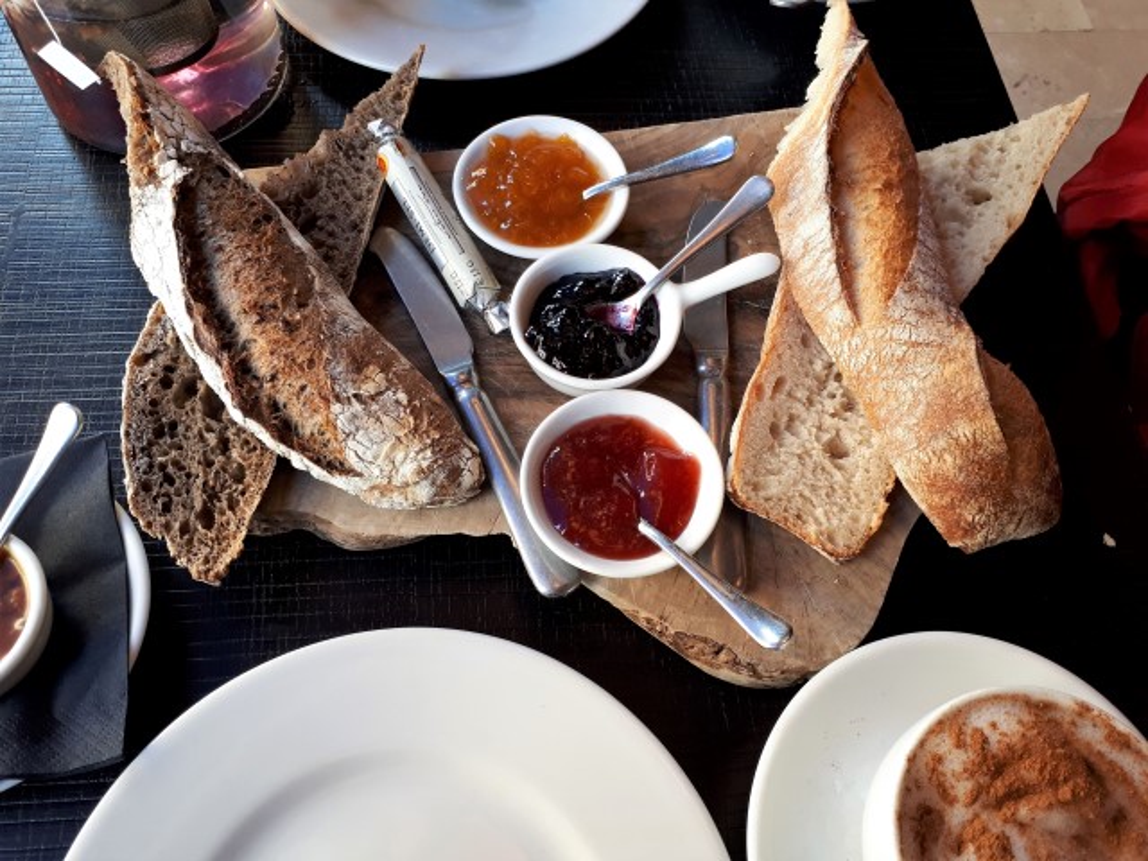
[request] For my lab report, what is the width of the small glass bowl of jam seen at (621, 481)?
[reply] roughly 8.7 centimetres
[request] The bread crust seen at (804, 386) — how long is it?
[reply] Roughly 23.8 centimetres.
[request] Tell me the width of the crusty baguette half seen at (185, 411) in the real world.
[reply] 8.1 centimetres, roughly.
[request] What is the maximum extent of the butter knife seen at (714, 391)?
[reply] Somewhere around 17.2 centimetres.
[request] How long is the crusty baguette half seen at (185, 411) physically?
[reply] Around 23.8 centimetres, longest side.
